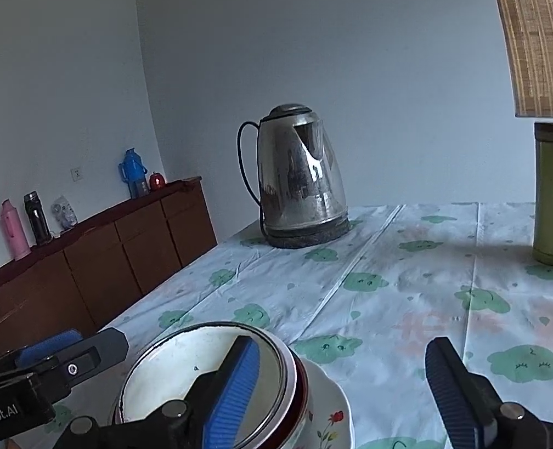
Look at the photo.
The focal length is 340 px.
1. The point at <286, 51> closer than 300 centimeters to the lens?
Yep
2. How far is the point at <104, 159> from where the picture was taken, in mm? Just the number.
2307
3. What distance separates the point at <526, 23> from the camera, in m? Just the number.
1.106
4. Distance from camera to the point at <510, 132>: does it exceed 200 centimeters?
Nope
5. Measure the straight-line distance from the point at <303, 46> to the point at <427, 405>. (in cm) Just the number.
193.8
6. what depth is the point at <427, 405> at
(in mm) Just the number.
207
